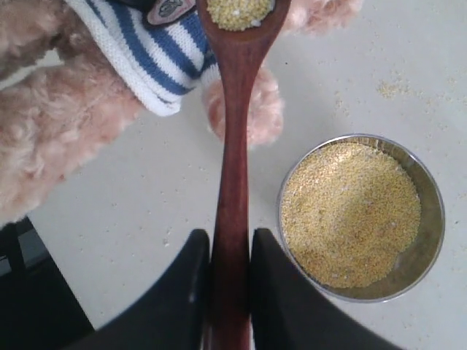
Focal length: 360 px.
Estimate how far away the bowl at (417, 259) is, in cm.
28.8
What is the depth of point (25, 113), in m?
0.183
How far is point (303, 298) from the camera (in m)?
0.077
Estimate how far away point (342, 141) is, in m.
0.316
